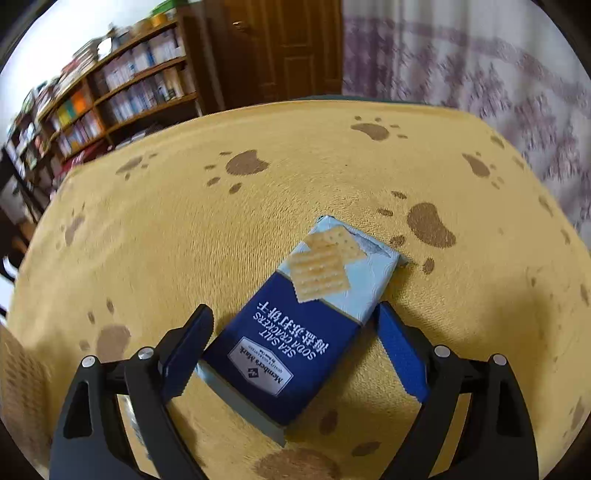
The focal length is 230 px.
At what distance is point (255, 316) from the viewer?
103 millimetres

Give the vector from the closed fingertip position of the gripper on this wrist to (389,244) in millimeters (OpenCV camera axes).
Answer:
(61, -35, 10)

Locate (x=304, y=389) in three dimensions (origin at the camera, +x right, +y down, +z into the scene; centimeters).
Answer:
(0.5, 6.3, 8.3)

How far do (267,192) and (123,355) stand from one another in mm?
162

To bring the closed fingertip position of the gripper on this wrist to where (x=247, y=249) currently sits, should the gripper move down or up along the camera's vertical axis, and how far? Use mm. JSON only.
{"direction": "up", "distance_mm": 33}

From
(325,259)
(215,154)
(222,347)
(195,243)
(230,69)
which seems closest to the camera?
(222,347)

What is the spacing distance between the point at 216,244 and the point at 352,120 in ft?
0.691

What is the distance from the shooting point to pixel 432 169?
7.16 inches

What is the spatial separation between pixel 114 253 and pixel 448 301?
0.829 ft

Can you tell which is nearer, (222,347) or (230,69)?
(222,347)

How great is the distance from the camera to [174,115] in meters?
1.240

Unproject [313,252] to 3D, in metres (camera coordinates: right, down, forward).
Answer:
(0.011, 0.005, 0.121)

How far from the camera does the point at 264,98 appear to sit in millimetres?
1267

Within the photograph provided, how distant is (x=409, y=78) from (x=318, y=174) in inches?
31.76

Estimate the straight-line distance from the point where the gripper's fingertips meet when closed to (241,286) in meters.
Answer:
0.034

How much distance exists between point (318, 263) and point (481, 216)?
0.157 metres

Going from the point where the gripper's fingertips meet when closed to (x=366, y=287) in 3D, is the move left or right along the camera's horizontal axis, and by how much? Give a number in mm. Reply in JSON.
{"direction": "right", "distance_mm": 35}

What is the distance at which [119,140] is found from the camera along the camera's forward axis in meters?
1.194

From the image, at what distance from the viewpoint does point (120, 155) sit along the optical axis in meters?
0.251

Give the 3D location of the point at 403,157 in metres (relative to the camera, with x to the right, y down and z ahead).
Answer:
(0.107, -0.084, 0.193)

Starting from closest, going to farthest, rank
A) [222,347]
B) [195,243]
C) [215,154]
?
[222,347] < [195,243] < [215,154]

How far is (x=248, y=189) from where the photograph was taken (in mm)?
178

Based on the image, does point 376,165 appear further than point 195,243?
Yes

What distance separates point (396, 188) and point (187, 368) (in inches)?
7.28

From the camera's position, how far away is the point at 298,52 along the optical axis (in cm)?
101.6

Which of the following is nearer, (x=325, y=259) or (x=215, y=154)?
(x=325, y=259)

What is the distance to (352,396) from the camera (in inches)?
3.58
